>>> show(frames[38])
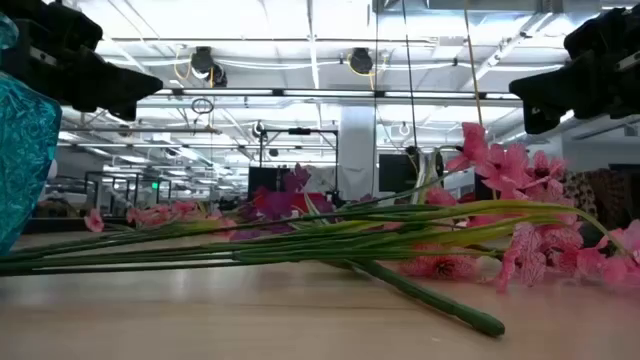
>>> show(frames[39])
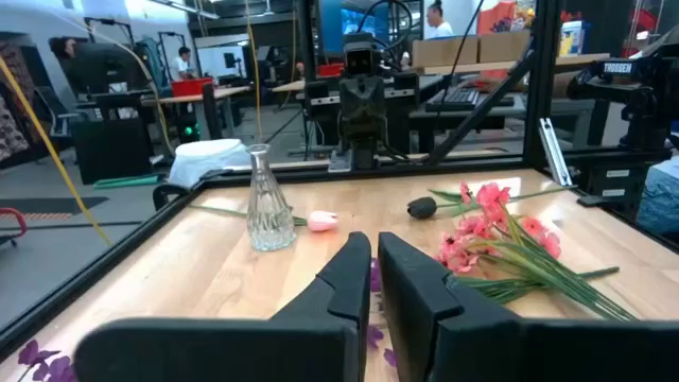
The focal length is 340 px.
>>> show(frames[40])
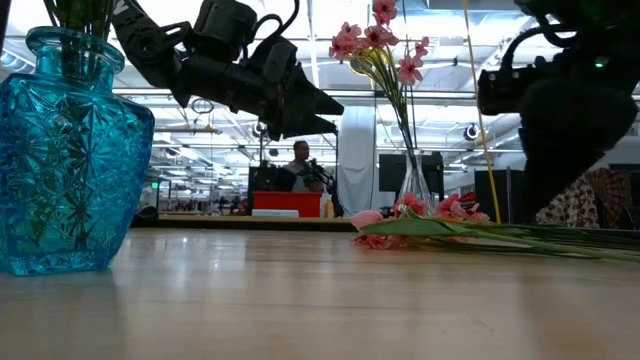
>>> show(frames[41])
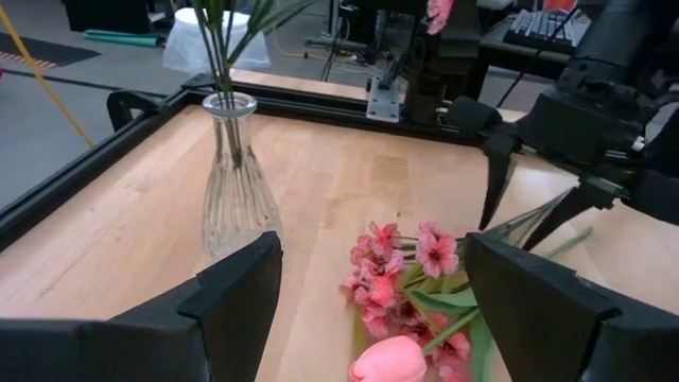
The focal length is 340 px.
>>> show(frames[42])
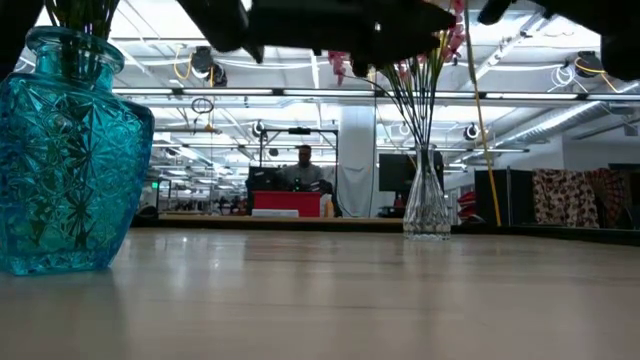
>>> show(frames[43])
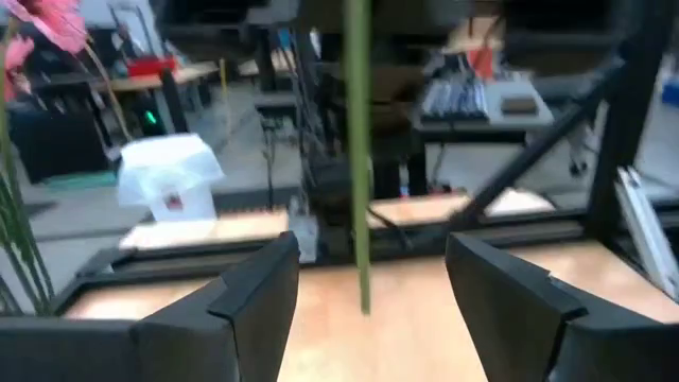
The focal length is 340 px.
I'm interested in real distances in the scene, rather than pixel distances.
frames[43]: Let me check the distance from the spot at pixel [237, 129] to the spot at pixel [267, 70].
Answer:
145.1 inches
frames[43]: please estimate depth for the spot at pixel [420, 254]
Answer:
18.5 inches
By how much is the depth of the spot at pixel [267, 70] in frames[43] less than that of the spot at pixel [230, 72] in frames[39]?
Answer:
170.4 inches
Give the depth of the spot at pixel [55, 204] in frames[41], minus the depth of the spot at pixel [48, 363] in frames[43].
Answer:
11.6 inches
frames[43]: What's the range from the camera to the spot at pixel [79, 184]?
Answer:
133.4 inches
